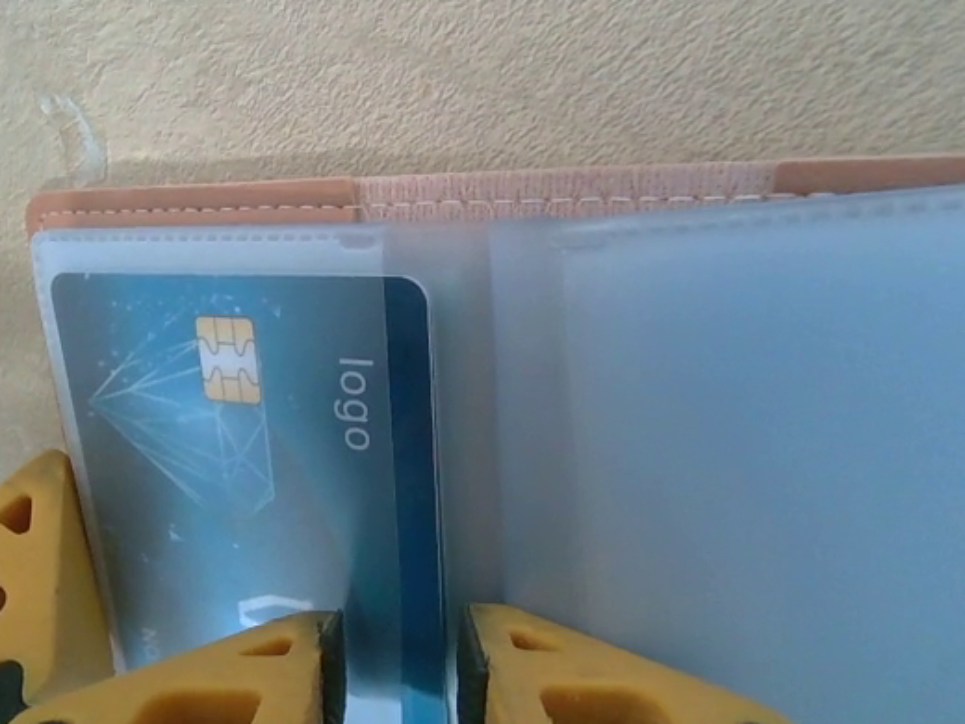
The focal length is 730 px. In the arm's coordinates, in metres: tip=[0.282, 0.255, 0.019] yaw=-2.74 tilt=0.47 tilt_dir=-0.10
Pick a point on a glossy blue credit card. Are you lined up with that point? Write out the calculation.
Glossy blue credit card: pixel (255, 435)
Where the gripper would land: (406, 636)
Offset right in the image ≈ -0.020 m
Offset up in the image ≈ 0.026 m
Image right, in the arm's axes = (cos(yaw), sin(yaw)) = (cos(-2.74), sin(-2.74)) = (-0.920, -0.391)
Image up, in the arm's axes = (-sin(yaw), cos(yaw)) = (0.391, -0.920)
Move = offset right × image right + offset up × image up = -0.020 × (-0.920, -0.391) + 0.026 × (0.391, -0.920) = (0.029, -0.016) m
New position = tip + move = (0.282, 0.255) + (0.029, -0.016) = (0.311, 0.239) m
Length of the move = √(0.029² + (-0.016)²) = 0.033 m
Lined up (within 0.02 m)? 0.033 ≥ 0.02, so no
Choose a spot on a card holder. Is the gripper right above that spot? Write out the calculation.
Card holder: pixel (552, 182)
Where the gripper would land: (406, 636)
Offset right in the image ≈ 0.015 m
Offset up in the image ≈ 0.057 m
Image right, in the arm's axes = (cos(yaw), sin(yaw)) = (cos(-2.74), sin(-2.74)) = (-0.920, -0.391)
Image up, in the arm's axes = (-sin(yaw), cos(yaw)) = (0.391, -0.920)
Move = offset right × image right + offset up × image up = 0.015 × (-0.920, -0.391) + 0.057 × (0.391, -0.920) = (0.008, -0.058) m
New position = tip + move = (0.282, 0.255) + (0.008, -0.058) = (0.290, 0.197) m
Length of the move = √(0.008² + (-0.058)²) = 0.059 m
Lined up (within 0.02 m)? 0.059 ≥ 0.02, so no
